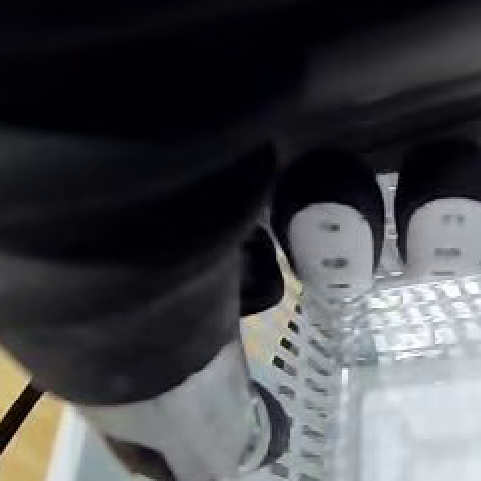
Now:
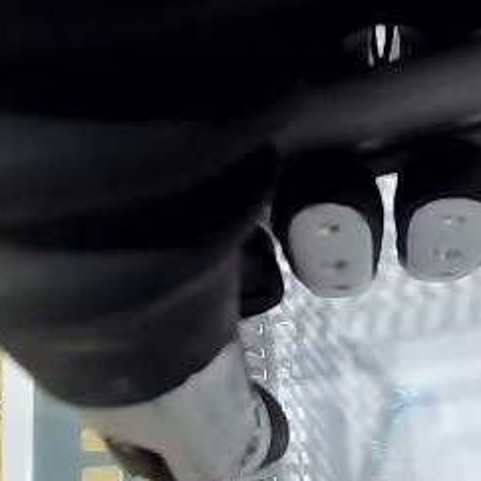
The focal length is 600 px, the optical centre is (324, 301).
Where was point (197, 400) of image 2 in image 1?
on the gripper
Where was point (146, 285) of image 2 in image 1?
on the gripper
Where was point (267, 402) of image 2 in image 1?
on the gripper
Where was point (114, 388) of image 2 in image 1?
on the gripper
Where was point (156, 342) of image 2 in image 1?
on the gripper
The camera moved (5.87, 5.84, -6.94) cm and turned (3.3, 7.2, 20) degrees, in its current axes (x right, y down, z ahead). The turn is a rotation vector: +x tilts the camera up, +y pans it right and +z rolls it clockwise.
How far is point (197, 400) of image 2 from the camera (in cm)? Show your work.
Same point in image 1: it moves with the camera, so can't triangulate
Depth ~ 7.3 cm
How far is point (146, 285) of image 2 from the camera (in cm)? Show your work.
Same point in image 1: it moves with the camera, so can't triangulate
Depth ~ 5.7 cm
